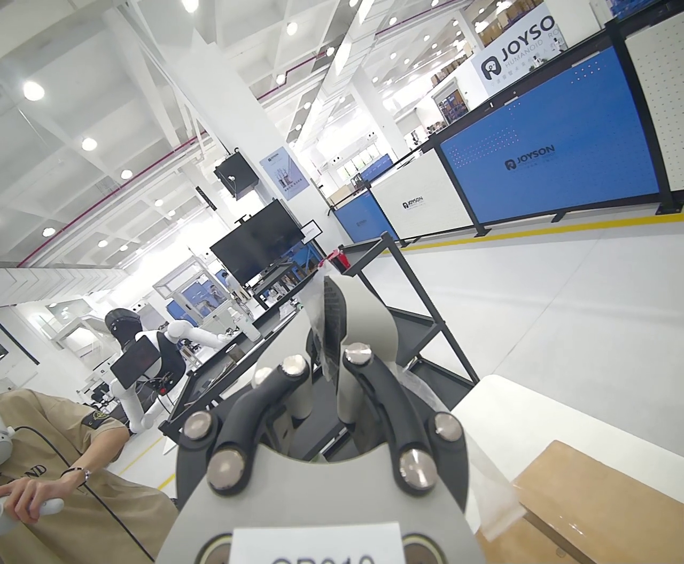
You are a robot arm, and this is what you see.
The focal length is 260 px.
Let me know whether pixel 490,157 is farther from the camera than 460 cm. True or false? False
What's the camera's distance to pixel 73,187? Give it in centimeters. 342.6 cm
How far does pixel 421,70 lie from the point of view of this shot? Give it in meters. 5.337 m
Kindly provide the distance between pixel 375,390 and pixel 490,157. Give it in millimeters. 2652 mm
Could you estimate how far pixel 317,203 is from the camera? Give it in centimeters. 403.1 cm
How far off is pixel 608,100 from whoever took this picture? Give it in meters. 1.370 m
